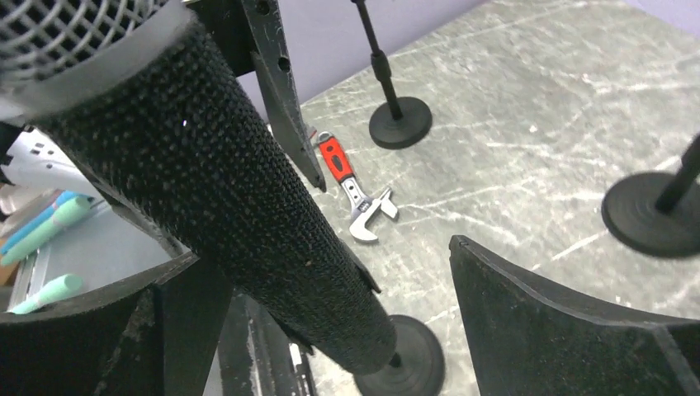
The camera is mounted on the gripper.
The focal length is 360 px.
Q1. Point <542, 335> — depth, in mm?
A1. 74mm

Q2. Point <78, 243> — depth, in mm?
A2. 755mm

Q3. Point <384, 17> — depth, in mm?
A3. 714mm

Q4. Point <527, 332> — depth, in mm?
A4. 81mm

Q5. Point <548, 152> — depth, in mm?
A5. 505mm

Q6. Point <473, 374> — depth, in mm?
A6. 396mm

